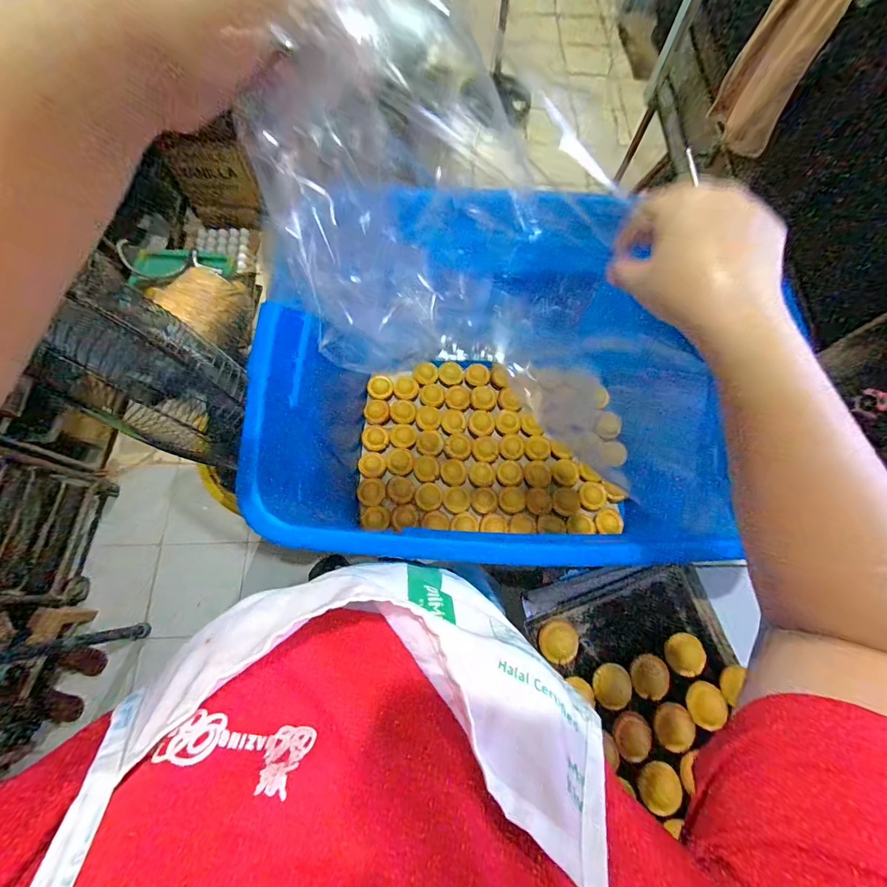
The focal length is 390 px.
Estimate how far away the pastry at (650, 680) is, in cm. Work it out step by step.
Endpoints: (650, 654), (650, 700)
Physical size ≈ 7.9 cm
Apparent size = 700 - 654 = 46 px
Distance = focal length × physical size / apparent size = 390 × 7.9 / 46 = 67.0 cm
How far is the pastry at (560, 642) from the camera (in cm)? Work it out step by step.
Endpoints: (558, 618), (558, 666)
Physical size ≈ 8.2 cm
Apparent size = 666 - 618 = 48 px
Distance = focal length × physical size / apparent size = 390 × 8.2 / 48 = 66.6 cm
